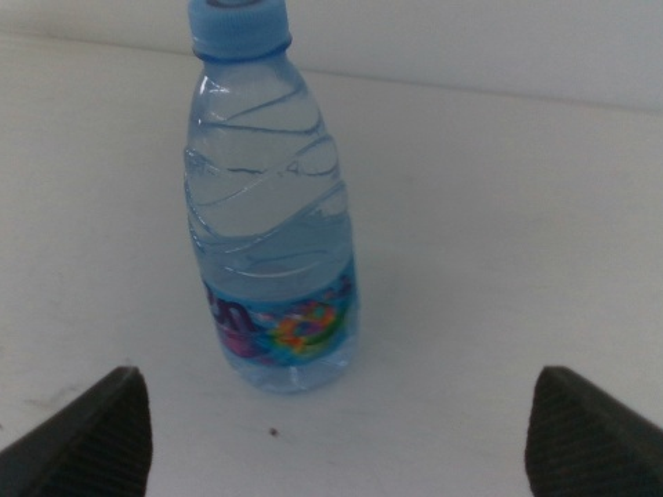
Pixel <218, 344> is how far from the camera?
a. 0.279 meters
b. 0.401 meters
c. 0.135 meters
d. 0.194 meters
a

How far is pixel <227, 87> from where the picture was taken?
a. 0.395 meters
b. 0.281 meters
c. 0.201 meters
c

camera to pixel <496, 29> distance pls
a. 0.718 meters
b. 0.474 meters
b

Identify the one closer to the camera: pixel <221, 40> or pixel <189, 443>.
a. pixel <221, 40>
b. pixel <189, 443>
a

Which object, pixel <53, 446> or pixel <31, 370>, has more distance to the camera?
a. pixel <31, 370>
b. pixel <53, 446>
a

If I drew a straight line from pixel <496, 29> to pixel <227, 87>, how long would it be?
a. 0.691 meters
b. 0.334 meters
b

